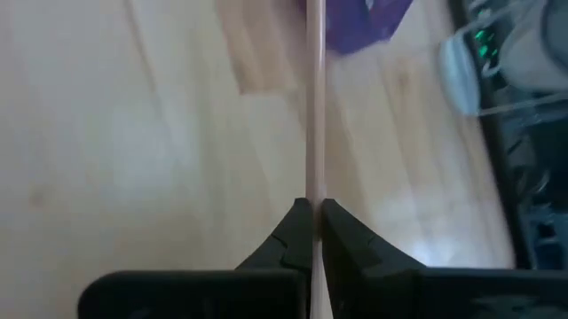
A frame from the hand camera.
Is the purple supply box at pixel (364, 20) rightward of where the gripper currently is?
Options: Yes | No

Yes

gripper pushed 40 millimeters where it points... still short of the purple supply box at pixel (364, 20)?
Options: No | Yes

Yes

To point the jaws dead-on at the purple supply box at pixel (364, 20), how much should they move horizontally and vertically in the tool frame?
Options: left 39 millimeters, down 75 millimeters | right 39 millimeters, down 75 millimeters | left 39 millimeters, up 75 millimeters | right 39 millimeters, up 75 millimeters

right 39 millimeters, up 75 millimeters

